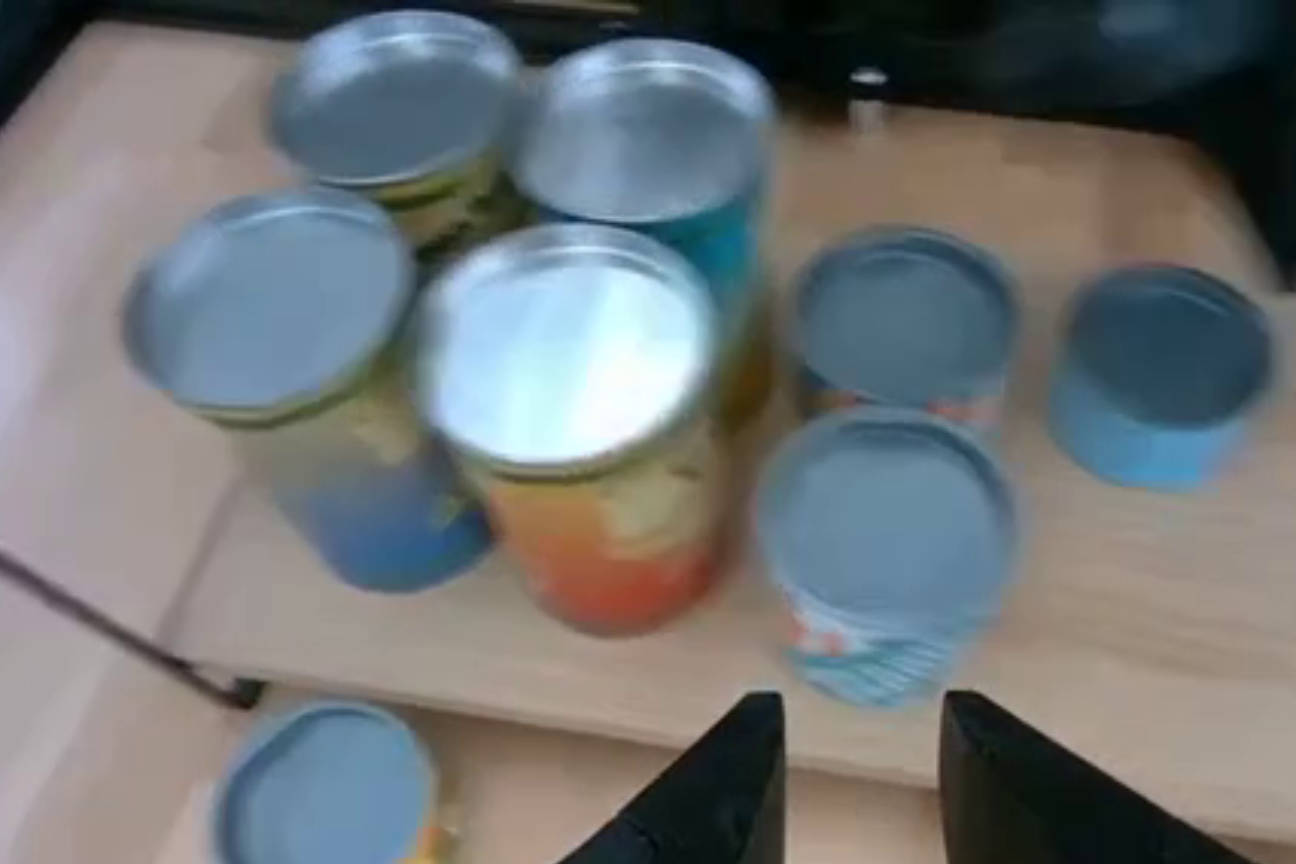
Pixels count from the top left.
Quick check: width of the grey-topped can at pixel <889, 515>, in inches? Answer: 2.5 inches
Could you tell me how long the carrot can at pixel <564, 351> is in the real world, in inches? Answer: 4.4 inches
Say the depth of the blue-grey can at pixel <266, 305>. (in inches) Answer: 9.1 inches
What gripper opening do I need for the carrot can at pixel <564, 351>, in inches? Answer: 2.3 inches
